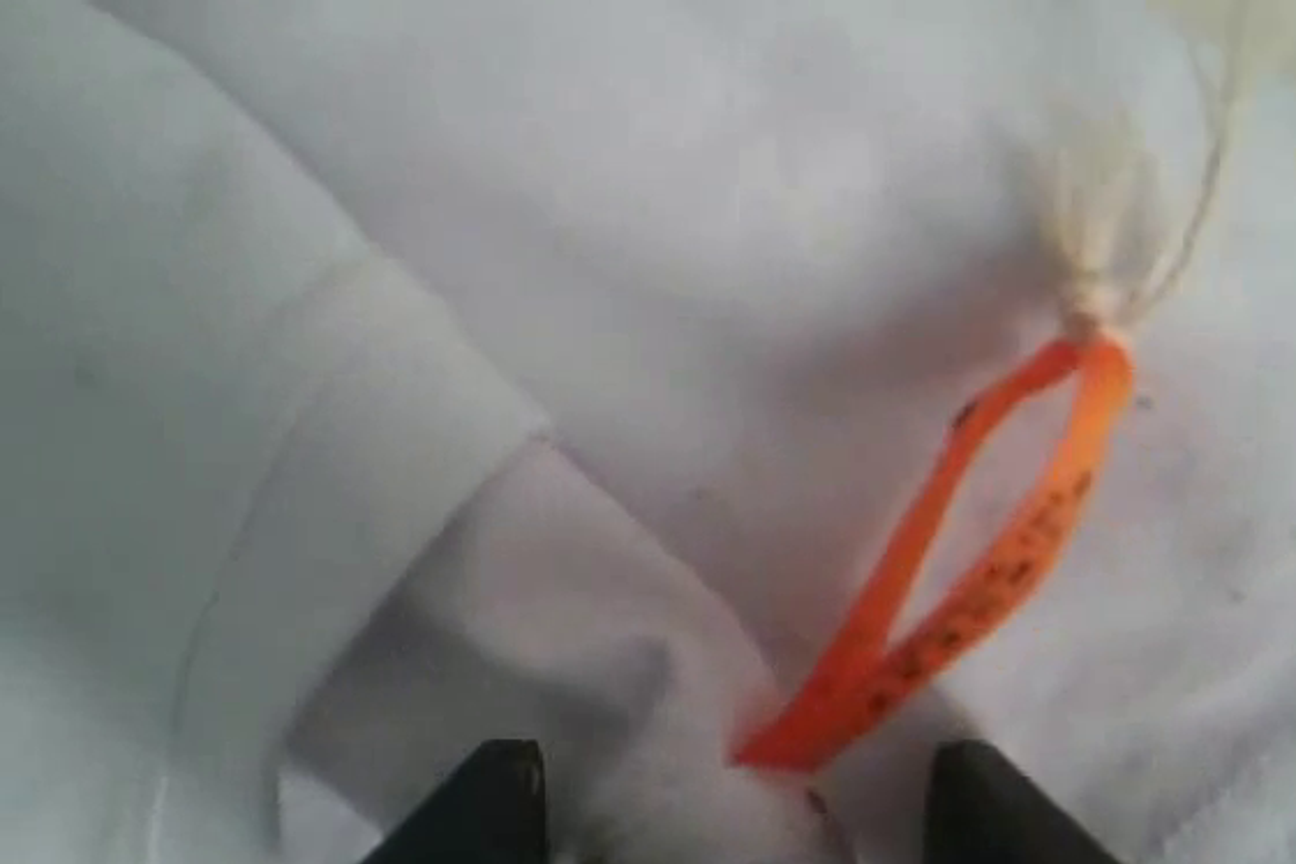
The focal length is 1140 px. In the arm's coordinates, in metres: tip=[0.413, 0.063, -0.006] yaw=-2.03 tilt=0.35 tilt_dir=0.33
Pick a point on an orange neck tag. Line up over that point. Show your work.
Orange neck tag: at (1010, 569)
Spot straight below the gripper: (730, 813)
Offset right in the image ≈ 0.027 m
Offset up in the image ≈ 0.026 m
Image right, in the arm's axes = (cos(yaw), sin(yaw)) = (cos(-2.03), sin(-2.03)) = (-0.443, -0.896)
Image up, in the arm's axes = (-sin(yaw), cos(yaw)) = (0.896, -0.443)
Move = offset right × image right + offset up × image up = 0.027 × (-0.443, -0.896) + 0.026 × (0.896, -0.443) = (0.011, -0.036) m
Target = tip + move = (0.413, 0.063) + (0.011, -0.036) = (0.424, 0.027) m
Length of the move = √(0.011² + (-0.036)²) = 0.038 m
Lined up already (within 0.02 m)? 0.038 ≥ 0.02, so no
